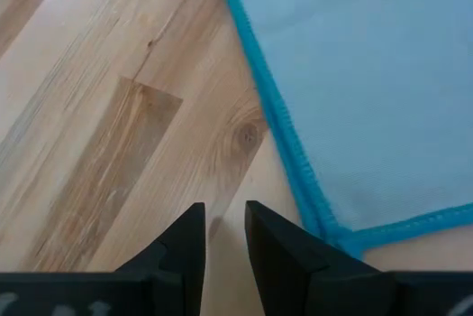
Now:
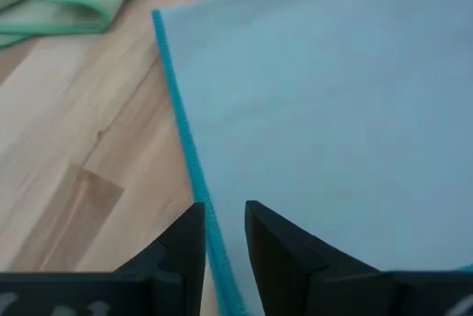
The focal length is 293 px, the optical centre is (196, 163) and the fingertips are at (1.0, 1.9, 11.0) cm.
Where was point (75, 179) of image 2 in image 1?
[127, 92]
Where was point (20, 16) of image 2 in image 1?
out of view
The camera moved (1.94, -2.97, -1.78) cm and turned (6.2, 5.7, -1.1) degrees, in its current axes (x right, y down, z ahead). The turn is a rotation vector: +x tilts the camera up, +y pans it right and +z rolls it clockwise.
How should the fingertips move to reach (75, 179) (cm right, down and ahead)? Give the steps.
Match in image 1: (127, 92)
Lens distortion: small
Corrected for the turn = (127, 92) rotated by (-6.2, -5.7, 1.1) degrees = (98, 122)
Parallax in y = 122 − 179 = -57 px
Pixels from centre = 122 − 163 = -41 px
Depth = (focal length × move down − pixels from centre × move ahead) ÷ parallax = (293 × (-2.97) − (-41) × (-1.78)) ÷ (-57) = (-870.21 − 72.98) ÷ (-57) = -943.19 ÷ (-57) = 16.5 cm
Right of the camera = (x − centre x) × depth ÷ focal length = (75 − 196) × 16.5 ÷ 293 = -6.8 cm
Down from the camera = (y − centre y) × depth ÷ focal length = (179 − 163) × 16.5 ÷ 293 = 0.9 cm
From the fingertips = (right, down, depth) − fingertips = (-6.8, 0.9, 16.5) − (1.0, 1.9, 11.0) = (-7.8, -1.0, 5.5) cm
Between the fingers? no
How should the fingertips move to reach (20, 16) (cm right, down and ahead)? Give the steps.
Match in image 1: out of view, so can't triangulate
Depth by eye ≈ 22.2 cm
Right of the camera ≈ -13.5 cm
Down from the camera ≈ -11.3 cm
From the fingertips = (right, down, depth) − fingertips = (-13.5, -11.3, 22.2) − (1.0, 1.9, 11.0) = (-14.5, -13.2, 11.2) cm
Between the fingers? no
